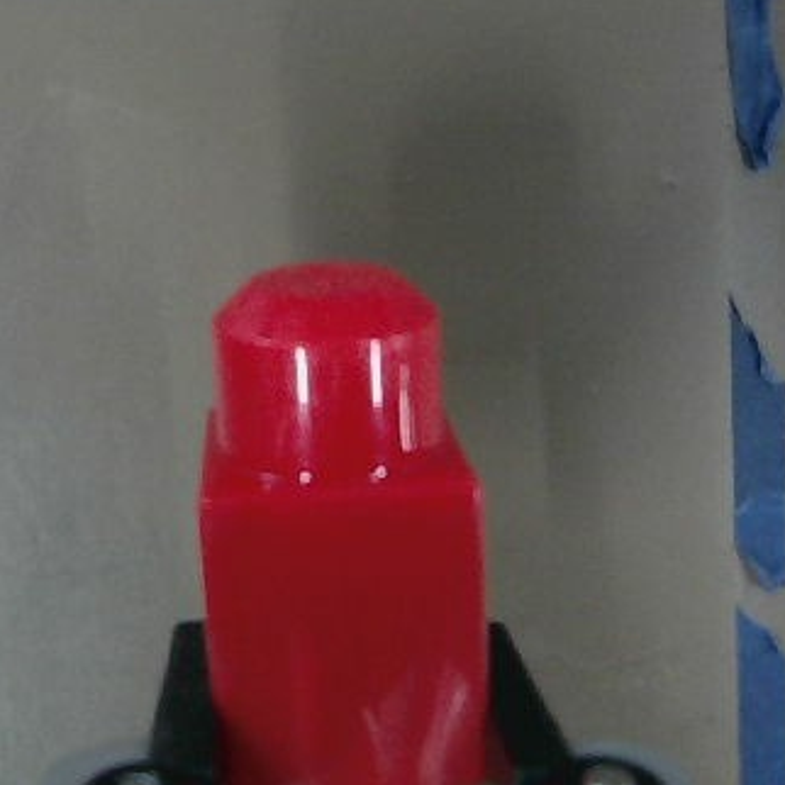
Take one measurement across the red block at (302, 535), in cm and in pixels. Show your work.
Physical span ≈ 3.2 cm
Edge pixels: (204, 539), (481, 529)
Span in pixels = sqrt((481 - 204)^2 + (539 - 529)^2) = 277 px
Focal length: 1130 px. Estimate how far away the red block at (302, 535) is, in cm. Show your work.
Distance from the camera = focal length * physical span / span in pixels = 1130 * 3.2 / 277 = 13.1 cm
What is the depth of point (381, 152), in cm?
18.7
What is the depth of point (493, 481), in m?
0.200
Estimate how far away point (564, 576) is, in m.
0.204
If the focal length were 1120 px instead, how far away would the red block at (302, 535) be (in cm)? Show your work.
Distance from the camera = focal length * physical span / span in pixels = 1120 * 3.2 / 277 = 12.9 cm
